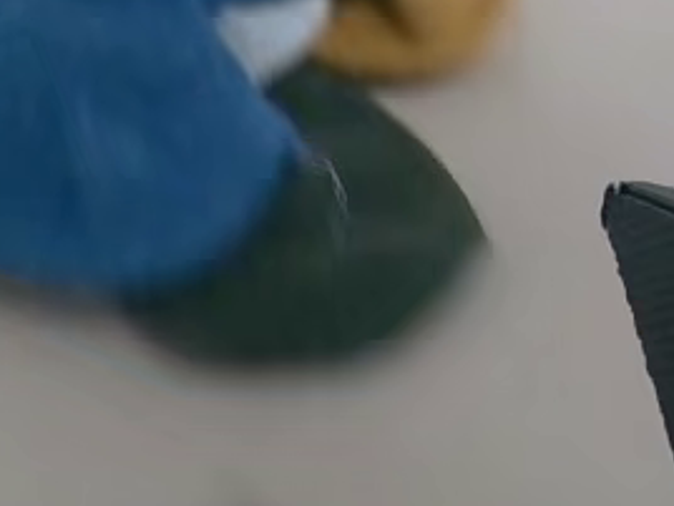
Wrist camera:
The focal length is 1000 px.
Between the spot at pixel 94,278 and the spot at pixel 441,152, the object deeper in the scene is the spot at pixel 441,152.
From the viewpoint of this photo, the spot at pixel 282,338 is 0.18 metres away.
The spot at pixel 381,346 appears at a camera distance of 0.18 metres.
The spot at pixel 464,298 sits 0.18 metres from the camera.
From the spot at pixel 386,303 to the spot at pixel 94,278 it is 0.05 metres.
